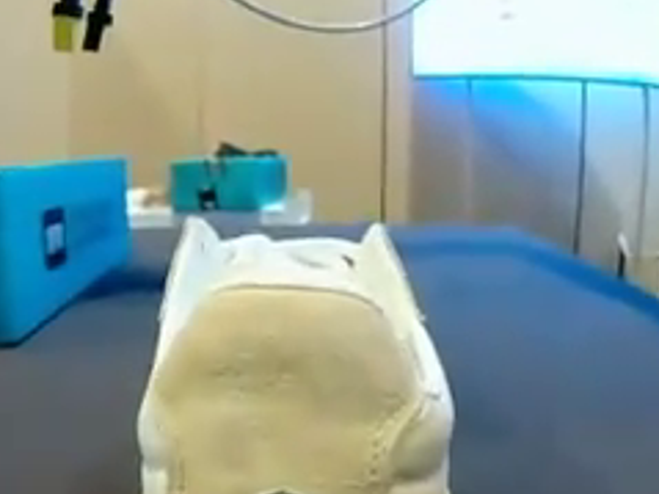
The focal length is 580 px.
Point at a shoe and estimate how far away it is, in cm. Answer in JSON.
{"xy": [296, 387], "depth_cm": 10.6}
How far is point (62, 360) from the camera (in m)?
0.399
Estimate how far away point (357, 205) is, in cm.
241.5
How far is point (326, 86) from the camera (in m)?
2.298
